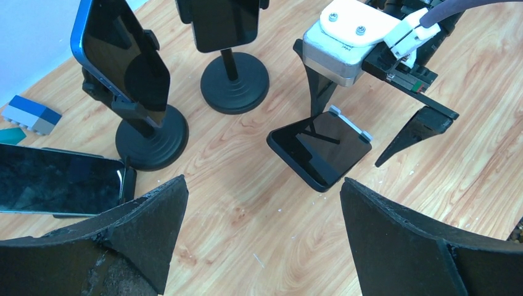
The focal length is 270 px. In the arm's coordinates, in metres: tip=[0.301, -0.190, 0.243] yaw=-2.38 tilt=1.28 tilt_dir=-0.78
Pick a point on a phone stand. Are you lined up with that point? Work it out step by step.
Phone stand: at (151, 145)
Spot straight below the gripper: (280, 226)
Error right in the picture ≈ -0.189 m
Error up in the picture ≈ 0.116 m
Picture right, in the arm's axes = (cos(yaw), sin(yaw)) = (cos(-2.38), sin(-2.38)) = (-0.724, -0.690)
Picture up, in the arm's axes = (-sin(yaw), cos(yaw)) = (0.690, -0.724)
Move = error right * picture right + error up * picture up = -0.189 * (-0.724, -0.690) + 0.116 * (0.690, -0.724) = (0.217, 0.046) m
Target = tip + move = (0.301, -0.190) + (0.217, 0.046) = (0.518, -0.144) m
Length of the move = sqrt(0.217^2 + 0.046^2) = 0.222 m
Lined up (within 0.02 m)? 0.222 >= 0.02, so no
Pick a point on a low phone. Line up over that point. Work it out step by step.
Low phone: at (224, 18)
Spot straight below the gripper: (280, 226)
Error right in the picture ≈ -0.046 m
Error up in the picture ≈ 0.181 m
Picture right, in the arm's axes = (cos(yaw), sin(yaw)) = (cos(-2.38), sin(-2.38)) = (-0.724, -0.690)
Picture up, in the arm's axes = (-sin(yaw), cos(yaw)) = (0.690, -0.724)
Move = error right * picture right + error up * picture up = -0.046 * (-0.724, -0.690) + 0.181 * (0.690, -0.724) = (0.158, -0.099) m
Target = tip + move = (0.301, -0.190) + (0.158, -0.099) = (0.459, -0.289) m
Length of the move = sqrt(0.158^2 + (-0.099)^2) = 0.186 m
Lined up before moving (within 0.02 m)? 0.186 >= 0.02, so no
